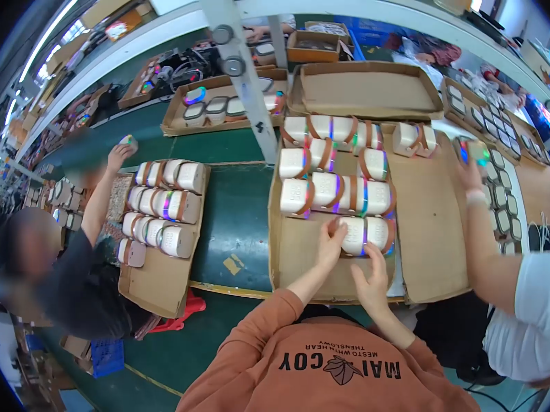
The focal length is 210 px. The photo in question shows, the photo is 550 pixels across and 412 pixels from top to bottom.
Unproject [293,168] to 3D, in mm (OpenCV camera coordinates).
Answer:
(45, -95, 523)

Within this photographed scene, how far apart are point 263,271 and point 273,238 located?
0.107 metres

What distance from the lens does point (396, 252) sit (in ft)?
1.560

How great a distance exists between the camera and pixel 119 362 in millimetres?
1021

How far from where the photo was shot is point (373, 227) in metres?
0.449

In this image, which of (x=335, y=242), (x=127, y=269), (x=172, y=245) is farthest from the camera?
(x=127, y=269)

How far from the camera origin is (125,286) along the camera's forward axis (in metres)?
0.591

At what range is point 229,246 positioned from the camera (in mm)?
607

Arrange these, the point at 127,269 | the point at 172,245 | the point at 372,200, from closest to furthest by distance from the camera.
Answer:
the point at 372,200
the point at 172,245
the point at 127,269

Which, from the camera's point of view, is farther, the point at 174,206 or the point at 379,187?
the point at 174,206

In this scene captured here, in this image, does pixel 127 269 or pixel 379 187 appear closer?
pixel 379 187

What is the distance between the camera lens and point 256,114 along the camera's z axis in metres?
0.453

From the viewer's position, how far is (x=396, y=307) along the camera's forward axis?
21.83 inches

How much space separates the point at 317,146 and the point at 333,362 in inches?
19.06

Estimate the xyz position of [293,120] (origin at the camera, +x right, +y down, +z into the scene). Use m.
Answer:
(0.050, -0.246, 0.567)

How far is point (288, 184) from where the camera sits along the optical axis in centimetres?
51.1

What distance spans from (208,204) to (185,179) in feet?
0.375

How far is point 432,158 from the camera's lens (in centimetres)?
55.9

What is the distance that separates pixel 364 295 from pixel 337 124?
455 mm

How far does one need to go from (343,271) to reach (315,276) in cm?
14.8

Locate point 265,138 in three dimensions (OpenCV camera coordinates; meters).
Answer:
(-0.026, -0.178, 0.537)

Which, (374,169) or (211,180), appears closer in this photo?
(374,169)

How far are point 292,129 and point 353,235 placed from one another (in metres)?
0.323
